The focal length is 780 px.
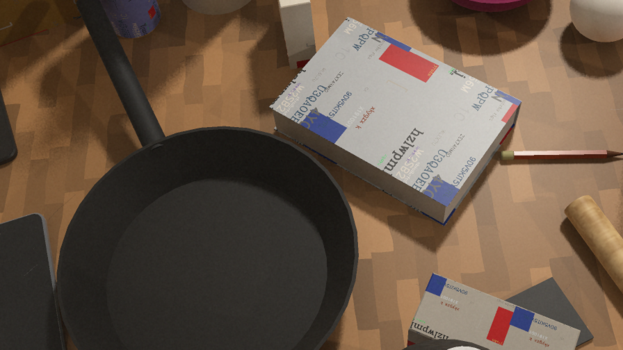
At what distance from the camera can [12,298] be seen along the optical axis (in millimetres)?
651

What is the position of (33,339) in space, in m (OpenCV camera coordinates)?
(-0.224, 0.133, 0.631)

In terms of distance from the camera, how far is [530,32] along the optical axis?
29.87 inches

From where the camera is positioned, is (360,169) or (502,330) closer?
(502,330)

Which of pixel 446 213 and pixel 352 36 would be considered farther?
pixel 352 36

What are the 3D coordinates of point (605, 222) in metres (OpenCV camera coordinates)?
(0.235, 0.038, 0.625)

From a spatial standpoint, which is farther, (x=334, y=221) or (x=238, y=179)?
(x=238, y=179)

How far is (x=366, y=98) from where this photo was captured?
69.1cm

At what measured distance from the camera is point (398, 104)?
0.685m

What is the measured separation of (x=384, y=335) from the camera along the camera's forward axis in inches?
24.35

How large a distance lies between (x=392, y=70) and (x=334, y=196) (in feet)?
0.459

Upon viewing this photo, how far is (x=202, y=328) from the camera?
62.9cm

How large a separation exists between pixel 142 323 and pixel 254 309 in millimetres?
92

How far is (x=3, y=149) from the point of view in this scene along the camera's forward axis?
2.390 ft

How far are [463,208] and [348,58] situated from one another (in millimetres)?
172

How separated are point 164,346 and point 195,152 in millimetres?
170

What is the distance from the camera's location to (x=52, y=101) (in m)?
0.763
